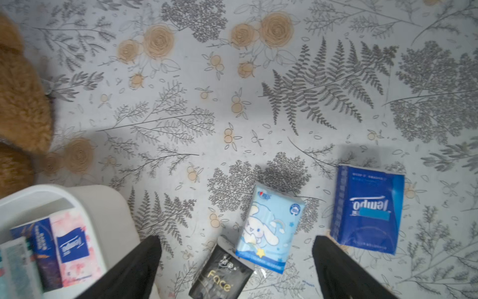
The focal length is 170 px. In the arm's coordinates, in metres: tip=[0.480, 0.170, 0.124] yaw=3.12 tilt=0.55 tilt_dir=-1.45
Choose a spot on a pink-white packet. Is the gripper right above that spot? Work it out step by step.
Pink-white packet: at (80, 269)
Spot straight below the gripper: (245, 203)
Gap right in the image ≈ -0.172 m
Gap up in the image ≈ -0.061 m
Image right, in the arm's axes = (cos(yaw), sin(yaw)) = (cos(3.12), sin(3.12)) = (-1.000, 0.022)
Image up, in the arm's axes = (-sin(yaw), cos(yaw)) = (-0.022, -1.000)
Move = gap right × image right + gap up × image up = -0.172 × (-1.000, 0.022) + (-0.061) × (-0.022, -1.000) = (0.173, 0.057) m
New position = tip + move = (0.480, 0.170) + (0.173, 0.057) = (0.653, 0.227) m
Length of the move = √(0.173² + 0.057²) = 0.182 m
Lined up (within 0.02 m)? 0.182 ≥ 0.02, so no
